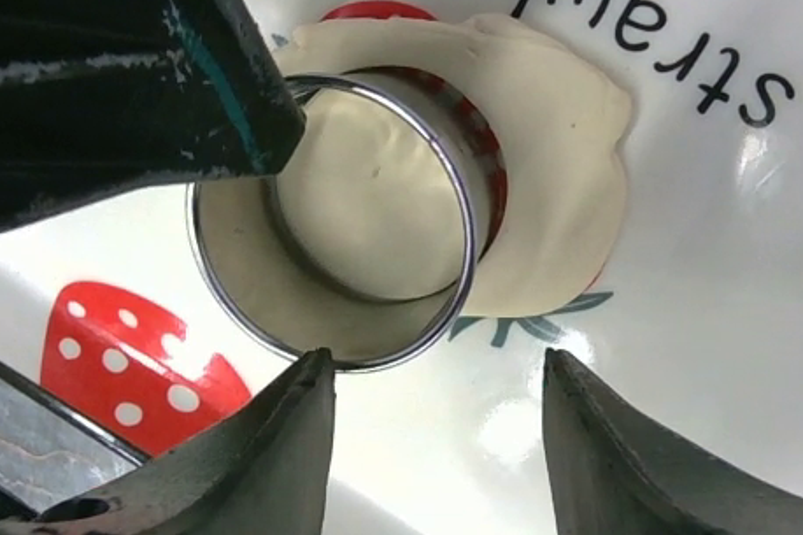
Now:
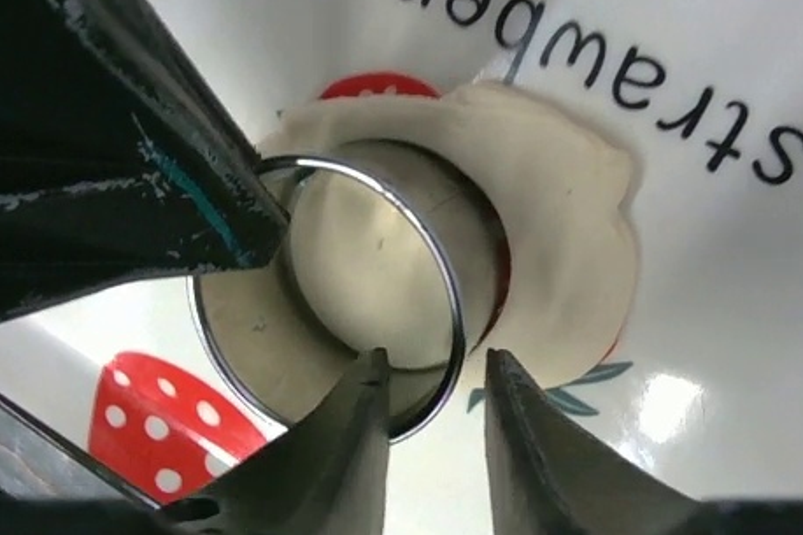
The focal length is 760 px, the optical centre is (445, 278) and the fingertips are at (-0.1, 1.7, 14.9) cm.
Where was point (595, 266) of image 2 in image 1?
[589, 198]
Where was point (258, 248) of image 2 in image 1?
[276, 149]
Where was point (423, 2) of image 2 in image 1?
out of view
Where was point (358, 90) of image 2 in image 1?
[366, 15]
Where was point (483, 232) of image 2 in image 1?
[476, 166]
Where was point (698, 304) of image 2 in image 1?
[678, 239]
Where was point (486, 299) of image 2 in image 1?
[483, 226]
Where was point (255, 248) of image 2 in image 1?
[272, 149]
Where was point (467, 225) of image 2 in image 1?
[463, 158]
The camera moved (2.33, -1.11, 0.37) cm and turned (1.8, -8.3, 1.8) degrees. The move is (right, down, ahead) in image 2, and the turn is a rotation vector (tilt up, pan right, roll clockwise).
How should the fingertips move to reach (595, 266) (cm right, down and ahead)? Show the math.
Match in image 1: (589, 198)
Lens distortion: small
Corrected for the turn = (589, 198) rotated by (-1.8, 8.3, -1.8) degrees = (704, 213)
Parallax in x = 704 - 595 = 109 px
Pixels from centre = 704 - 445 = 259 px
Depth = (focal length * move right - pixels from centre * move ahead) / parallax = (760 * 2.33 - 259 * 0.37) / 109 = (1770.8 - 95.83) / 109 = 1674.97 / 109 = 15.4 cm
Right of the camera = (x - centre x) * depth / focal length = (595 - 445) * 15.4 / 760 = 3.0 cm
Down from the camera = (y - centre y) * depth / focal length = (266 - 278) * 15.4 / 760 = -0.2 cm
From the fingertips = (right, down, depth) - fingertips = (3.0, -0.2, 15.4) - (-0.1, 1.7, 14.9) = (3.1, -1.9, 0.5) cm
Between the fingers? no
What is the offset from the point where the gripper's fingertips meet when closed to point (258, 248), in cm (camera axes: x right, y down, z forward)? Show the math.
Match in image 1: (276, 149)
Lens distortion: small
Corrected for the turn = (276, 149) rotated by (-1.8, 8.3, -1.8) degrees = (386, 179)
Parallax in x = 386 - 258 = 128 px
Pixels from centre = 386 - 445 = -59 px
Depth = (focal length * move right - pixels from centre * move ahead) / parallax = (760 * 2.33 - (-59) * 0.37) / 128 = (1770.8 - (-21.83)) / 128 = 1792.63 / 128 = 14.0 cm
Right of the camera = (x - centre x) * depth / focal length = (258 - 445) * 14.0 / 760 = -3.4 cm
Down from the camera = (y - centre y) * depth / focal length = (248 - 278) * 14.0 / 760 = -0.6 cm
From the fingertips = (right, down, depth) - fingertips = (-3.4, -0.6, 14.0) - (-0.1, 1.7, 14.9) = (-3.3, -2.3, -0.9) cm
Between the fingers? no
